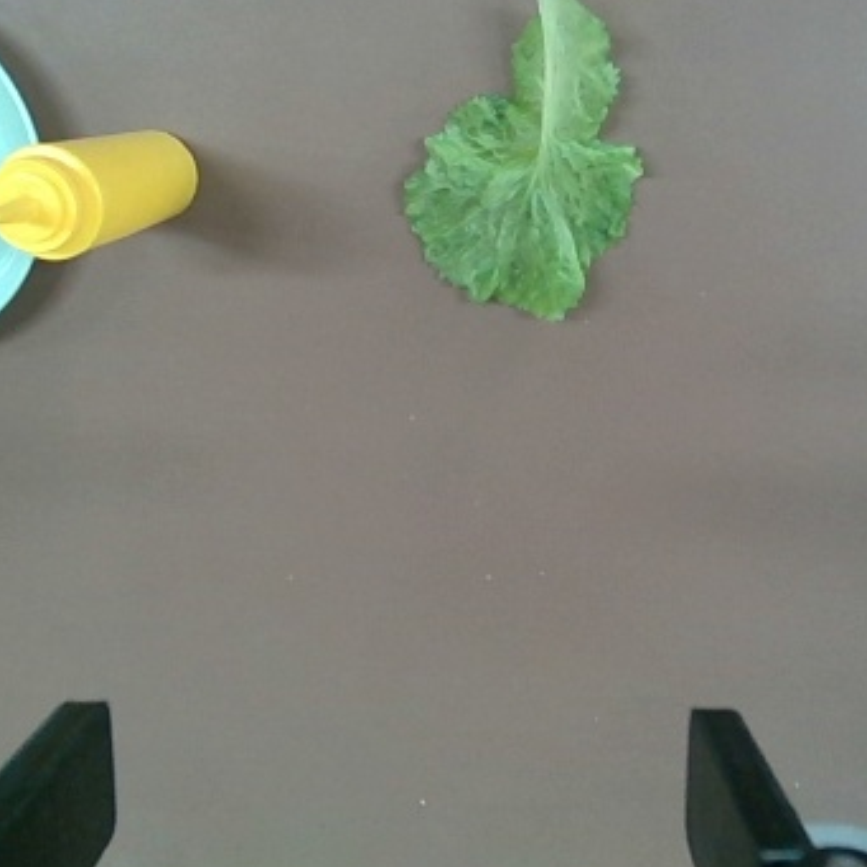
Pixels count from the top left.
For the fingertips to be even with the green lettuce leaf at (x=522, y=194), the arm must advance 37.1 centimeters.
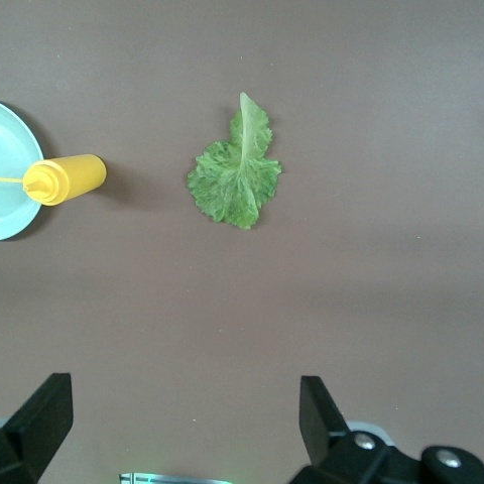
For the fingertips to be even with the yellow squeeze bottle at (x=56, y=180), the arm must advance 25.2 centimeters.
